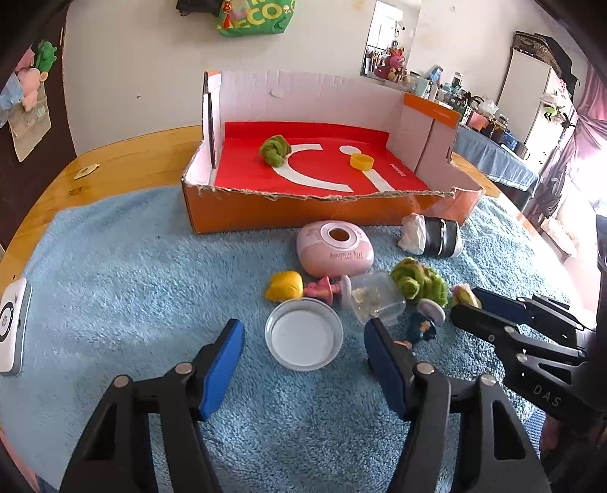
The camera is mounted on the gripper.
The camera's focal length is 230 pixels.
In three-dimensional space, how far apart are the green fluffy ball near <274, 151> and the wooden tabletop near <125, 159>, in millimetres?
256mm
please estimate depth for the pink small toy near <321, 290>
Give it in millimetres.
133mm
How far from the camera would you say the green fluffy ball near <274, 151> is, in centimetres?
23.6cm
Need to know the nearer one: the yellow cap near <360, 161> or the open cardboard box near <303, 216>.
the open cardboard box
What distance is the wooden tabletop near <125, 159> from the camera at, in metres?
0.261m
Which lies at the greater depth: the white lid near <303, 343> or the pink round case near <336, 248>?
the pink round case
